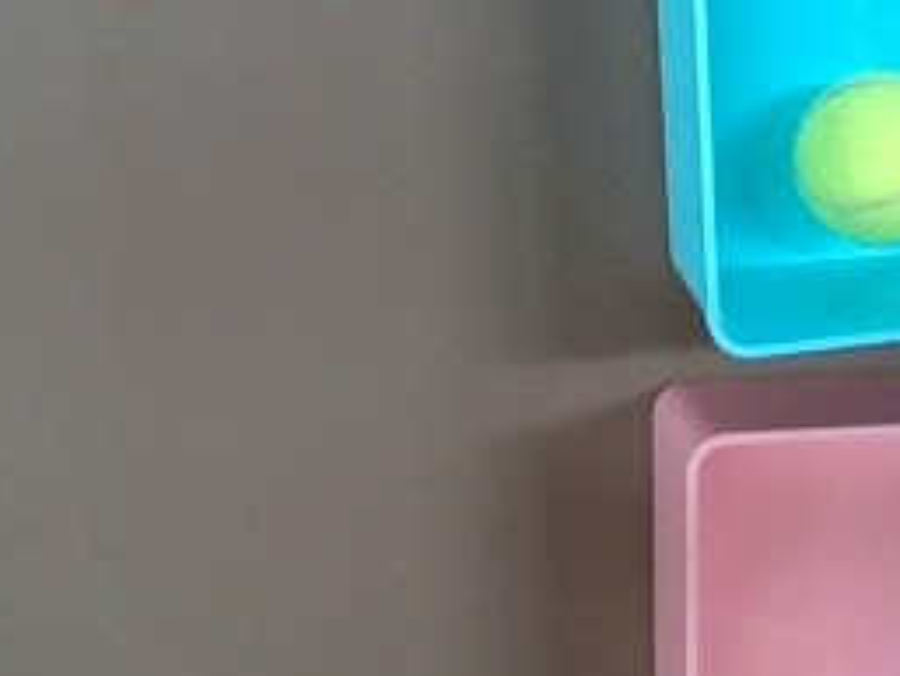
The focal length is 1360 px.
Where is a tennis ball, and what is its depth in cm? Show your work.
Position in the image: (880, 159)
Edge pixels: (882, 75), (882, 243)
Apparent span = 243 − 75 = 168 px
Physical span ≈ 6.5 cm
Depth = focal length × physical span / apparent span = 1360 × 6.5 / 168 = 52.6 cm
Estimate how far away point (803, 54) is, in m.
0.557
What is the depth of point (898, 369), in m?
0.580
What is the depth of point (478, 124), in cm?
55.7
